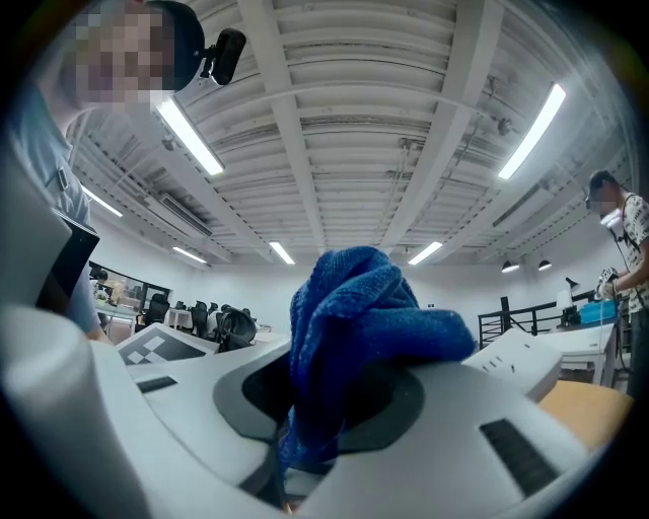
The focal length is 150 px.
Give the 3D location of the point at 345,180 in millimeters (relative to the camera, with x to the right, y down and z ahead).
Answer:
(291, -1051, 1963)

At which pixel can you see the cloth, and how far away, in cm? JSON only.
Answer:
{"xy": [351, 325], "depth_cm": 7.1}

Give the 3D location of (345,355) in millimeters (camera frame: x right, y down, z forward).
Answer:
(11, 51, 72)

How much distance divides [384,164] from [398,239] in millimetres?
1569

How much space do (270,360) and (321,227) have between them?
9.226 ft

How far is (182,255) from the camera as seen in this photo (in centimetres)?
353.9

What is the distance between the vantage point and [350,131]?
4.348ft

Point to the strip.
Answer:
(519,364)

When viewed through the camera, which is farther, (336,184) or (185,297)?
(185,297)

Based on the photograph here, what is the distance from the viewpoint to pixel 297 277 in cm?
393.2

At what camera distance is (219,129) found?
1.229 m

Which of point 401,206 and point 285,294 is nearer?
point 401,206

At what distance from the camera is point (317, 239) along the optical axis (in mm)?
3107

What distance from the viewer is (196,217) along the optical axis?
8.599 ft

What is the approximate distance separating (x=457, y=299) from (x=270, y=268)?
16.657ft

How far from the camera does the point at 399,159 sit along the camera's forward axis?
1.570 metres

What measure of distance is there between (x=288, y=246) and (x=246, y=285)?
1.618 m

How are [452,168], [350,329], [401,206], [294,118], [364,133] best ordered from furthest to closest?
[401,206] > [452,168] > [364,133] > [294,118] > [350,329]

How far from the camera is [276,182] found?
2061 mm
